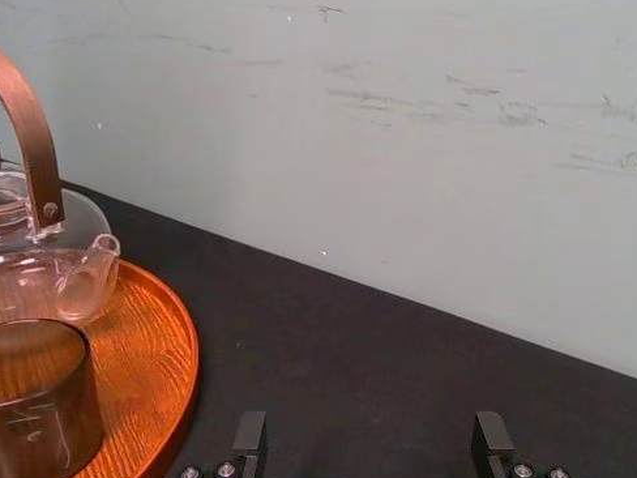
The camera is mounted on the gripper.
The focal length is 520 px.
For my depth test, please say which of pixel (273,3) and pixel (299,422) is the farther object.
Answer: pixel (273,3)
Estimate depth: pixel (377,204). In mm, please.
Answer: 441 mm
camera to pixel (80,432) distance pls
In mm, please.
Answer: 255 mm
